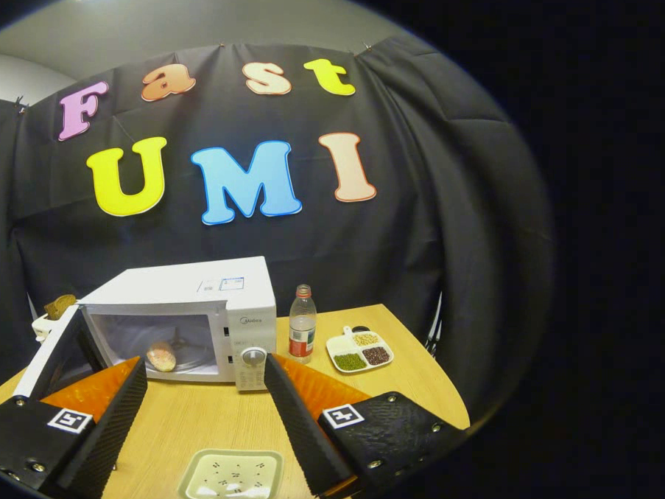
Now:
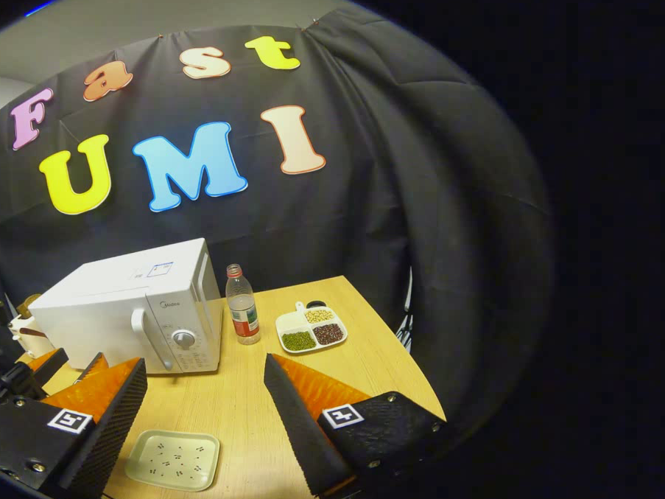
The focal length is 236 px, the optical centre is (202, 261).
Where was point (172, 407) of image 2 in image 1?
[226, 424]
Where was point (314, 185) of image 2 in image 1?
[364, 214]
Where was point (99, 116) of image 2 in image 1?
[157, 117]
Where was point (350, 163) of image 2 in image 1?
[398, 196]
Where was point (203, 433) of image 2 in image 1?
[263, 449]
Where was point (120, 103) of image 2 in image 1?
[180, 108]
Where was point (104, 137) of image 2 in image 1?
[161, 140]
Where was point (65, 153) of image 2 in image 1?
[118, 151]
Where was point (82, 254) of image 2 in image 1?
[123, 259]
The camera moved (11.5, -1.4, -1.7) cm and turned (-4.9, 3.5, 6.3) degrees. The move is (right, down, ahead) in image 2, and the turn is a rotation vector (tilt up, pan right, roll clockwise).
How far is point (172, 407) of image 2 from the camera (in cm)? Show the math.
Match in image 1: (226, 424)
Lens distortion: too large to triangulate
Estimated depth ~ 37.0 cm
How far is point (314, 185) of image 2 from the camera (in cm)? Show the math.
Match in image 1: (364, 214)
Lens distortion: too large to triangulate
Estimated depth ~ 69.6 cm
